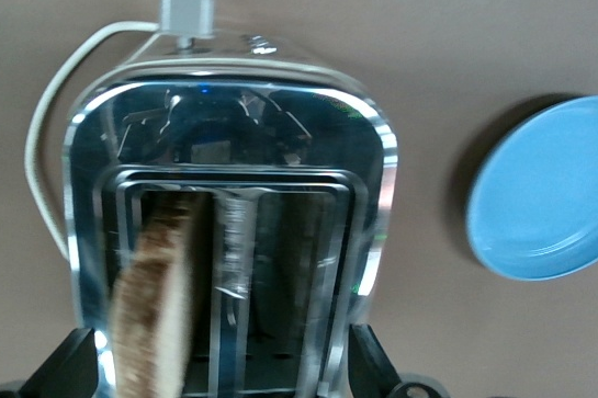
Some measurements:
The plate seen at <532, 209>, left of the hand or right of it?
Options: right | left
right

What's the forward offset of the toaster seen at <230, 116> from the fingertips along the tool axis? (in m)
0.020m

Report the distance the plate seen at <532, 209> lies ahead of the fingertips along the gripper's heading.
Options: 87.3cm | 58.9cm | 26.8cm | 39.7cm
26.8cm

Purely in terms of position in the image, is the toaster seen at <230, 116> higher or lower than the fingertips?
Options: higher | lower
higher

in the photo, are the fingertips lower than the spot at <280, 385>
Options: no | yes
no

